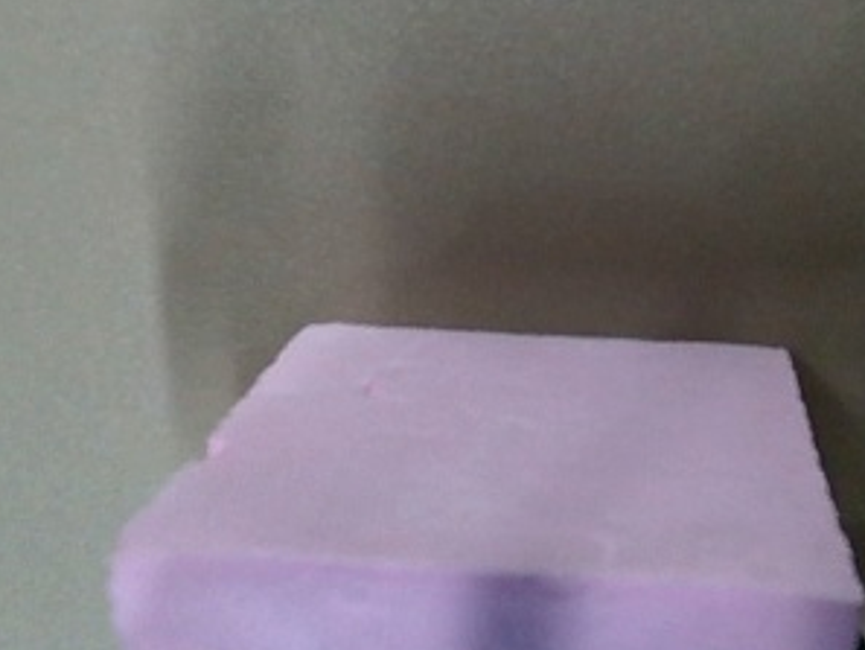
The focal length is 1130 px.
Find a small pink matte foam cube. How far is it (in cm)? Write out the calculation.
Pixel: (487, 622)
Endpoints: (115, 620), (857, 620)
Span in the image = 857 - 115 = 742 px
Actual span: about 6.2 cm
Distance = focal length * actual span / span in the image = 1130 * 6.2 / 742 = 9.4 cm
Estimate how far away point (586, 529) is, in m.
0.099
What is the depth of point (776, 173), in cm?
14.0
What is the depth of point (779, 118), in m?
0.139
